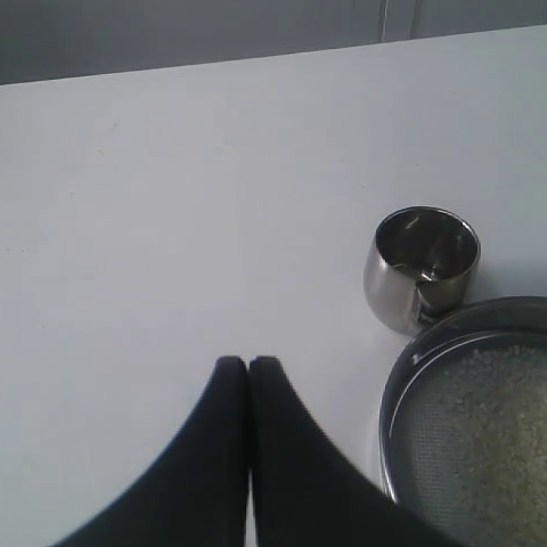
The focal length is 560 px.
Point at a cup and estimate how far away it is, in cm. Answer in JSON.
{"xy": [424, 261], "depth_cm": 41.7}
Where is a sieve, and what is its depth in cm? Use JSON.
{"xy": [492, 413], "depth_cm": 36.7}
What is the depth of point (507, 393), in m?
0.375
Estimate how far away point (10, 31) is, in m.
0.955
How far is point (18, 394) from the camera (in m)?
0.416
